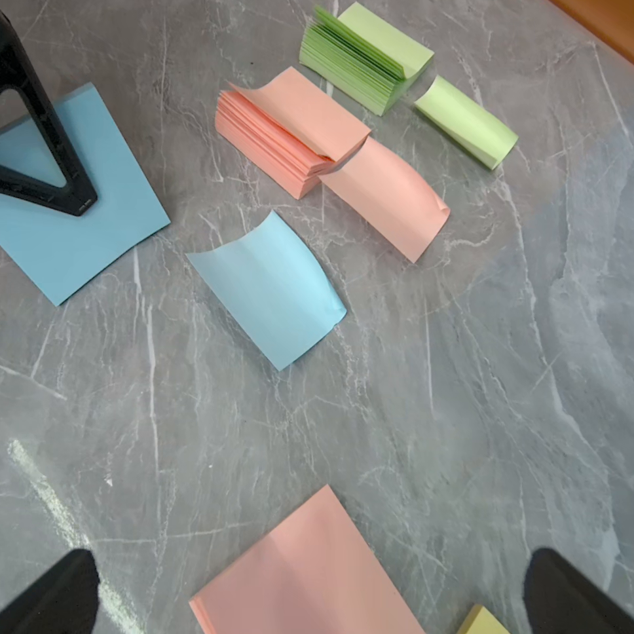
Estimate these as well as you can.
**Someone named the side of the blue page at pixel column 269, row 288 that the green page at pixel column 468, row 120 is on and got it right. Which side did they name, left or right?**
Right.

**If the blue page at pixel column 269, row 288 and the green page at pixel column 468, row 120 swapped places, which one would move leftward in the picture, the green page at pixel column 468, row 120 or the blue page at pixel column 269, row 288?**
The green page.

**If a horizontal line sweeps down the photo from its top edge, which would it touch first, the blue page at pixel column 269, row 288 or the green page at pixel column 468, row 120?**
The green page.

